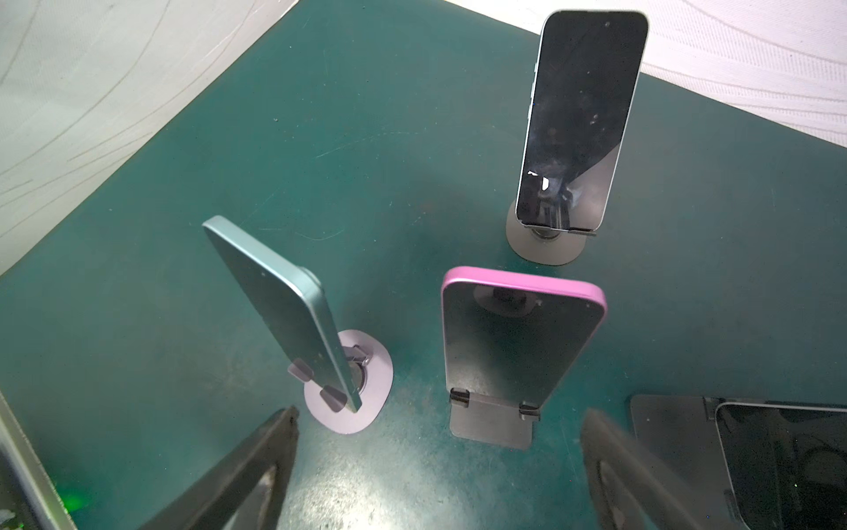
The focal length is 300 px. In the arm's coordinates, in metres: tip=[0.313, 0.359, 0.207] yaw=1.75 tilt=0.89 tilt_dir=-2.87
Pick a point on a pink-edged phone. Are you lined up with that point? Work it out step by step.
Pink-edged phone: pixel (517, 339)
Going straight down, the gripper lands at: (457, 407)
Gap right in the image ≈ 0.036 m
Gap up in the image ≈ 0.033 m
Image right, in the arm's axes = (cos(yaw), sin(yaw)) = (cos(1.75), sin(1.75)) = (-0.178, 0.984)
Image up, in the arm's axes = (-sin(yaw), cos(yaw)) = (-0.984, -0.178)
Move = gap right · image right + gap up · image up = 0.036 · (-0.178, 0.984) + 0.033 · (-0.984, -0.178) = (-0.039, 0.030) m
Target = tip + move = (0.313, 0.359) + (-0.039, 0.030) = (0.274, 0.389) m
Length of the move = √((-0.039)² + 0.030²) = 0.049 m
Lined up (within 0.02 m)? 0.049 ≥ 0.02, so no
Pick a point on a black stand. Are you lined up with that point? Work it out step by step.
Black stand: pixel (490, 424)
Going straight down, the gripper lands at: (457, 407)
Gap right in the image ≈ 0.026 m
Gap up in the image ≈ -0.013 m
Image right, in the arm's axes = (cos(yaw), sin(yaw)) = (cos(1.75), sin(1.75)) = (-0.178, 0.984)
Image up, in the arm's axes = (-sin(yaw), cos(yaw)) = (-0.984, -0.178)
Move = gap right · image right + gap up · image up = 0.026 · (-0.178, 0.984) + (-0.013) · (-0.984, -0.178) = (0.008, 0.028) m
Target = tip + move = (0.313, 0.359) + (0.008, 0.028) = (0.321, 0.387) m
Length of the move = √(0.008² + 0.028²) = 0.029 m
Lined up (within 0.02 m)? 0.029 ≥ 0.02, so no
